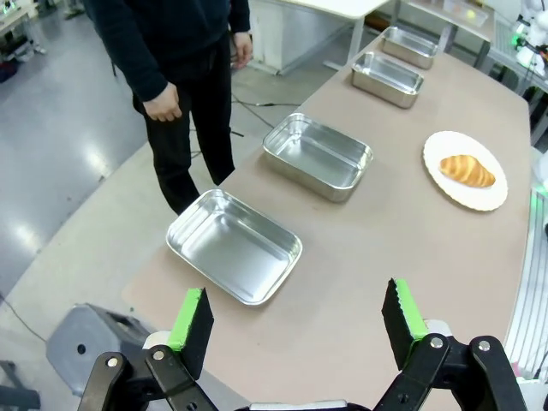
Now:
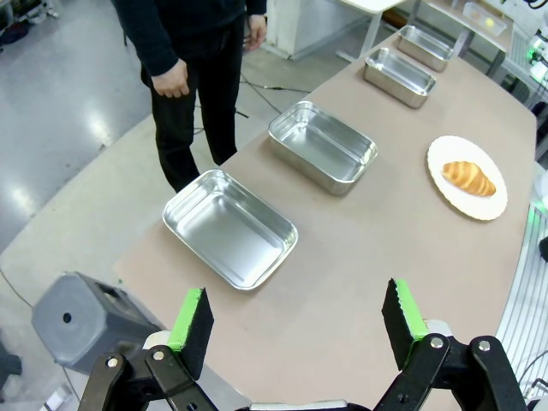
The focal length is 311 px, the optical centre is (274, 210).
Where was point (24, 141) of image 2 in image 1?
[23, 178]
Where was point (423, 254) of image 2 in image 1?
[429, 252]
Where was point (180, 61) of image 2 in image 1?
[169, 84]
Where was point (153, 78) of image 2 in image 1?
[145, 103]
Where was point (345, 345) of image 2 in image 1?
[360, 350]
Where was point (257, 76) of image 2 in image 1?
[248, 95]
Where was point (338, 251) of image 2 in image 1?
[344, 257]
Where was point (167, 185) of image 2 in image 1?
[169, 210]
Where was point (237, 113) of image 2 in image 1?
[232, 133]
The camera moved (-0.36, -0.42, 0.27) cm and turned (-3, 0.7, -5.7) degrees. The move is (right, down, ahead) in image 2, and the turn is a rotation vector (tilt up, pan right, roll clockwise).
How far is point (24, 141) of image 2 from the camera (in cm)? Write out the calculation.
In image 1: (23, 178)
Lens distortion: too large to triangulate
Depth by eye ≈ 167.5 cm
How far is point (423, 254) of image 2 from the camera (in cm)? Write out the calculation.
In image 1: (429, 252)
Lens distortion: too large to triangulate
Depth by eye ≈ 50.9 cm
